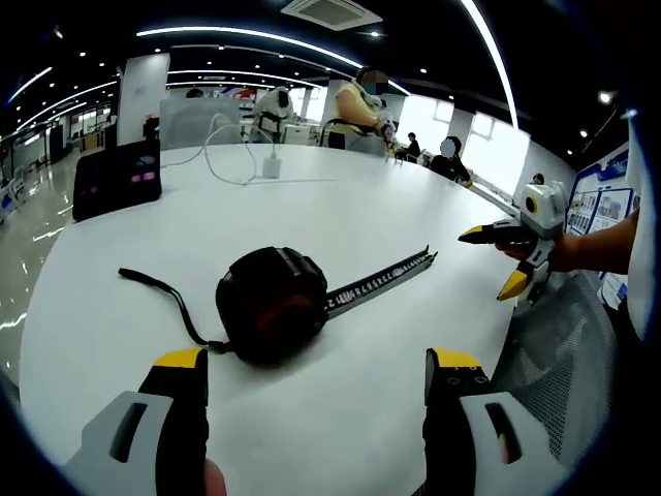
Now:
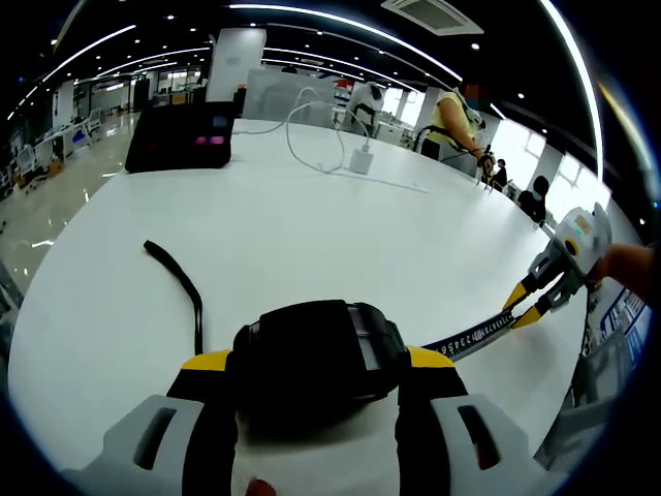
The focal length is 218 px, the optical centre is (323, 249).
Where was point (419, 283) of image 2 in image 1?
[338, 247]
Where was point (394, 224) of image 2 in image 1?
[308, 211]
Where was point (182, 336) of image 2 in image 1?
[173, 325]
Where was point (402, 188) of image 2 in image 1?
[312, 181]
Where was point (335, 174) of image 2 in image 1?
[251, 183]
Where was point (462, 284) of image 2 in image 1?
[376, 241]
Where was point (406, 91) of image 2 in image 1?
[308, 89]
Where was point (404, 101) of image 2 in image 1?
[307, 99]
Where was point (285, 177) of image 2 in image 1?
[212, 195]
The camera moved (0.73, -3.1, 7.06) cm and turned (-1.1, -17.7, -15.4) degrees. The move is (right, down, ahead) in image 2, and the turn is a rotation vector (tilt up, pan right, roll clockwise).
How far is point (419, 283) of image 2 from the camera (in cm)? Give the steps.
Same point in image 1: (338, 247)
Lens distortion: too large to triangulate
Depth ≈ 24.2 cm
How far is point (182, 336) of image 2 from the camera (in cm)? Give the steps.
Same point in image 1: (173, 325)
Lens distortion: too large to triangulate
Depth ≈ 13.3 cm
